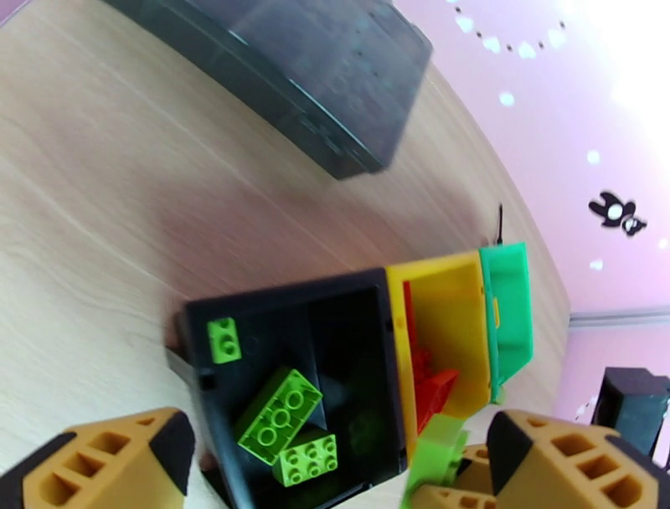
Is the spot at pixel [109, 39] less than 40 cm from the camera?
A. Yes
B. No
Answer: A. Yes
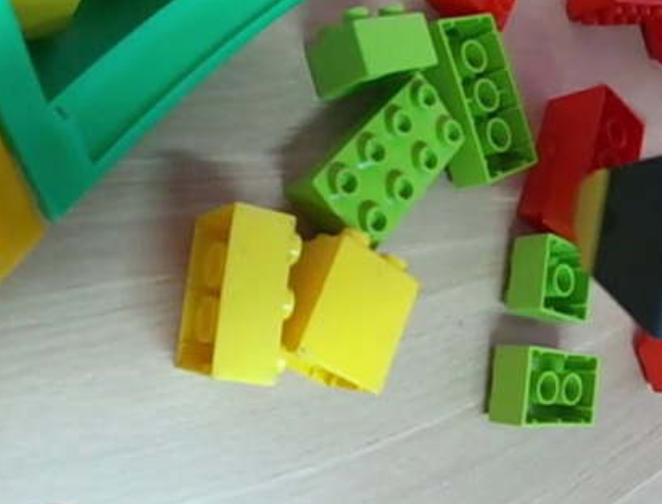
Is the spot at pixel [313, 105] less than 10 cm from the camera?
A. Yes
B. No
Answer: B. No
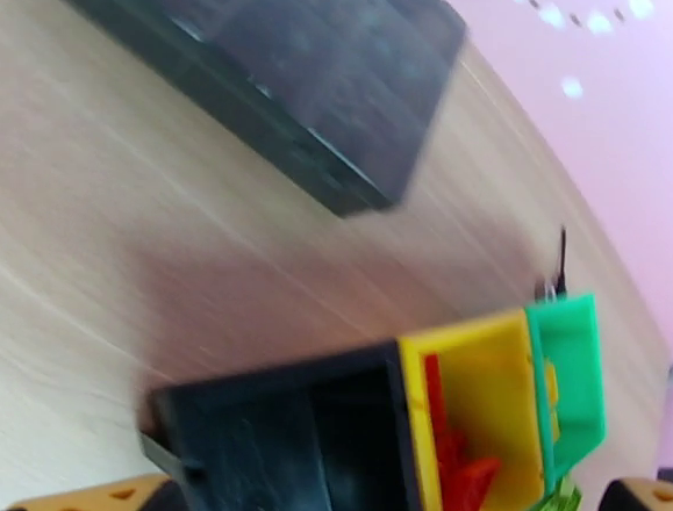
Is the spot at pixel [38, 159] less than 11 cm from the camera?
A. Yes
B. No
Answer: B. No
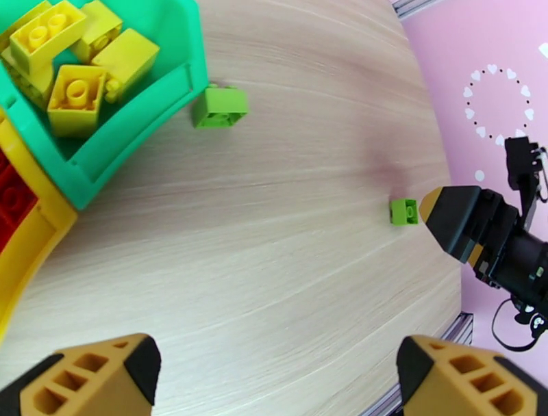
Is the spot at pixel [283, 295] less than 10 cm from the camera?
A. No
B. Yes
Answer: A. No
